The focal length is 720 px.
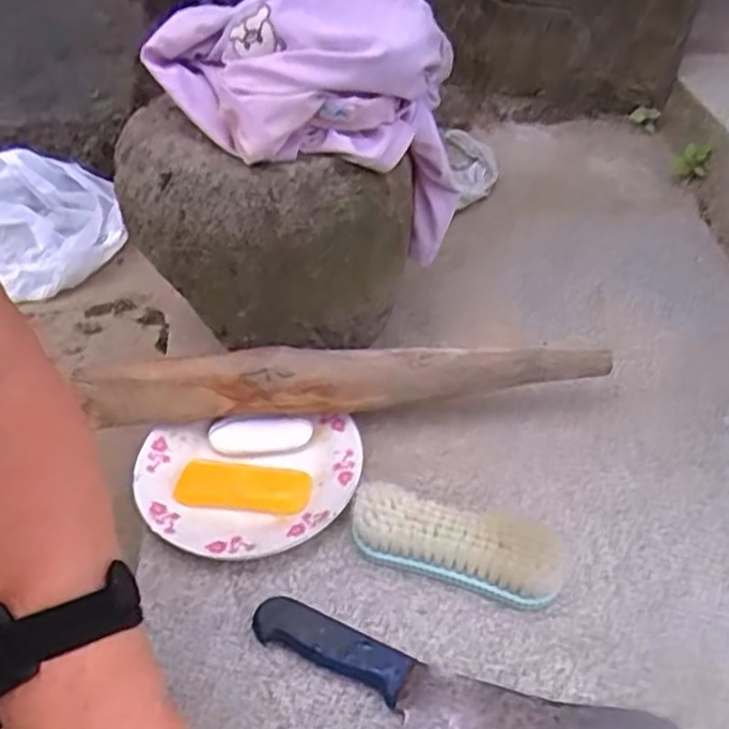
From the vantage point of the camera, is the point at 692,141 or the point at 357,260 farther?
the point at 692,141

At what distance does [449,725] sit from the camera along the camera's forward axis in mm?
428

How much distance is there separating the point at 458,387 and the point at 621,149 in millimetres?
535

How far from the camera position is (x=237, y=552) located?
1.672 ft

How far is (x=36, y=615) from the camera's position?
0.303 m

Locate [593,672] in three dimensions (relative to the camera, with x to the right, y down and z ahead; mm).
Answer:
(151, 203, 457)

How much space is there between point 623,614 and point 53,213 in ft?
2.625

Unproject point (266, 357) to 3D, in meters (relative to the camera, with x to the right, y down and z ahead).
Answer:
(-0.077, -0.005, 0.573)

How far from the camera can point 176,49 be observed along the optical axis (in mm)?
539

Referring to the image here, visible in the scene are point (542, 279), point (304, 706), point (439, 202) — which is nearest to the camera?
point (304, 706)

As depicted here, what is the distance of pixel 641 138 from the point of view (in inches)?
37.56

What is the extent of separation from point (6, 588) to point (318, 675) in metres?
0.226

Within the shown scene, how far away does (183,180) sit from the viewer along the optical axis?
515mm

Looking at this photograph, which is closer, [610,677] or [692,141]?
[610,677]

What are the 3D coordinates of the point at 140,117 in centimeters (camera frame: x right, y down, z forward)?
(-17.3, -19.2, 57.5)

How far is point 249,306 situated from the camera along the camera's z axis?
555mm

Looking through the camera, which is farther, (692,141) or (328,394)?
(692,141)

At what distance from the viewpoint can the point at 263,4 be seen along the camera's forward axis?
0.496 m

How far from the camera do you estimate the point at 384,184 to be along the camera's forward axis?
54.2 centimetres

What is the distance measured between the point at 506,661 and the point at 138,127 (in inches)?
18.69

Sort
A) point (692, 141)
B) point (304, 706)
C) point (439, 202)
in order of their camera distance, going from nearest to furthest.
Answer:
point (304, 706), point (439, 202), point (692, 141)

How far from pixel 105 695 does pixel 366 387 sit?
301mm

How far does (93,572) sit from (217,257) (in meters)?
0.264
